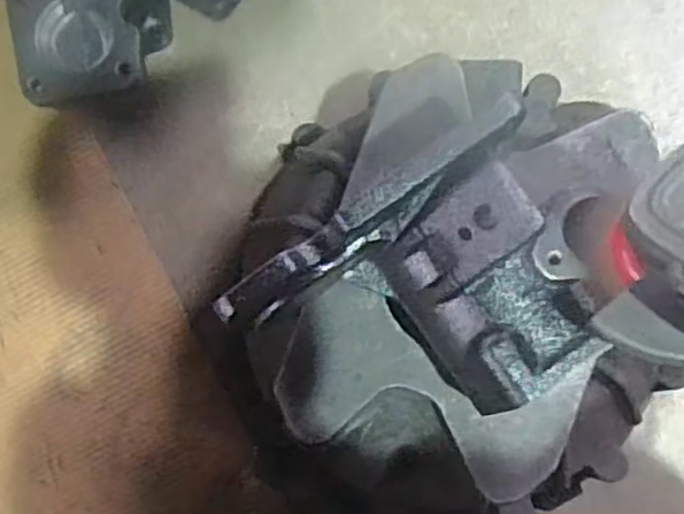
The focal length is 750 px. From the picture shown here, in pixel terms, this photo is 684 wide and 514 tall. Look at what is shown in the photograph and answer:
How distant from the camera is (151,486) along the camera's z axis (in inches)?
24.88

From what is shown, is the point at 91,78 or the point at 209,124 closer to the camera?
the point at 91,78

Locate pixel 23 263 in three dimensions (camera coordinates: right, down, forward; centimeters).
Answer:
(-29.5, 0.7, 67.0)

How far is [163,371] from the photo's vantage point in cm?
65.2

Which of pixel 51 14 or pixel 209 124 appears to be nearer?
pixel 51 14

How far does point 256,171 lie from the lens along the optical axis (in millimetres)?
686

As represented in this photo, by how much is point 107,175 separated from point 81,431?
236mm

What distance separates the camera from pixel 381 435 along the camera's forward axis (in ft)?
1.604

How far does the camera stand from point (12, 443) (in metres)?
0.635

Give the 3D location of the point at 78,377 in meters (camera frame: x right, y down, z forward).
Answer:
(-0.238, 0.109, 0.647)

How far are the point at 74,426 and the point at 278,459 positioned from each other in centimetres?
18.8

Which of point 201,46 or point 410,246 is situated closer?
point 410,246

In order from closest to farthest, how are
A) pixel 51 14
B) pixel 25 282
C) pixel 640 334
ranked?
pixel 640 334, pixel 51 14, pixel 25 282

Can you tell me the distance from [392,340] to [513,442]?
0.095 m

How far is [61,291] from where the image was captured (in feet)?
2.175

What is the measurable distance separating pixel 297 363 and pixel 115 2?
322mm

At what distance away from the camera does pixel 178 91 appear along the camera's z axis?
2.302ft

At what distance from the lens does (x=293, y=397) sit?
1.533 feet

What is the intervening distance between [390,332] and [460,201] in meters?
0.134

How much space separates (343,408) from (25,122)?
44.1 cm

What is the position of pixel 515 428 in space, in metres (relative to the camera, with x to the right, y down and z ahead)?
(0.105, 0.106, 0.459)

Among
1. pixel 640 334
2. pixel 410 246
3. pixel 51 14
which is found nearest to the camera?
pixel 640 334

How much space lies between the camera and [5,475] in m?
0.632
